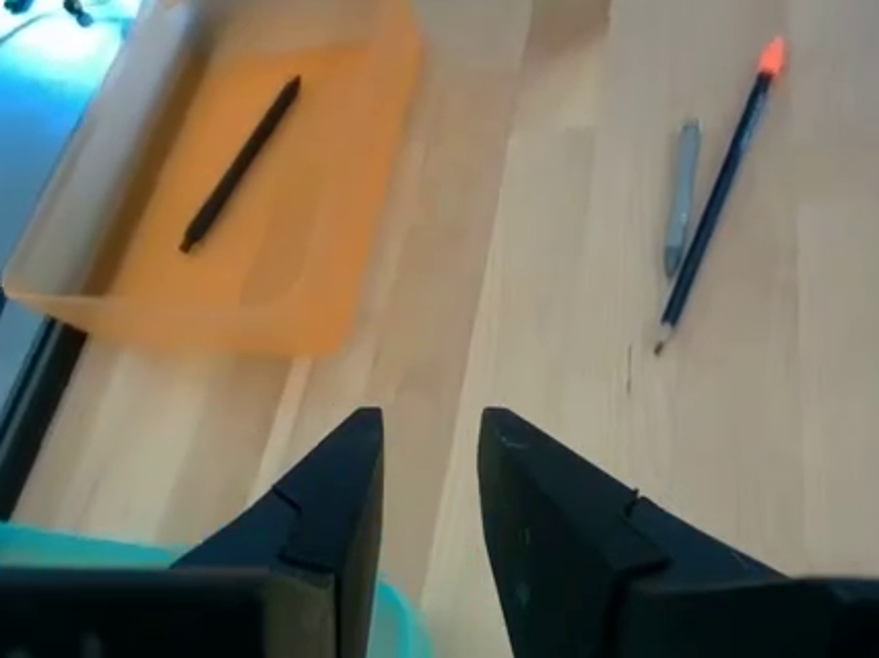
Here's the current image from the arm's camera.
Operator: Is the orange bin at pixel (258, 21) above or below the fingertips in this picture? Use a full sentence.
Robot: In the picture, the orange bin at pixel (258, 21) is above the fingertips.
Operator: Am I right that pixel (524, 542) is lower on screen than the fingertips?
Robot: Yes.
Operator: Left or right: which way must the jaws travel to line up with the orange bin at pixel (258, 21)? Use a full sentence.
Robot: To grasp the orange bin at pixel (258, 21), the jaws have to slide left.
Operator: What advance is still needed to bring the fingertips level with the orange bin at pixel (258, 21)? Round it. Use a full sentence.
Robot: Measured along the approach axis, the fingertips are short of the orange bin at pixel (258, 21) by 42 centimeters.
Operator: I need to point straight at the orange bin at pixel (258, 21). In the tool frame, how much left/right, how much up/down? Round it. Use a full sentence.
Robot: In the gripper frame, pointing the fingers straight at the orange bin at pixel (258, 21) calls for a shift of 9 centimeters to the left and 10 centimeters up.
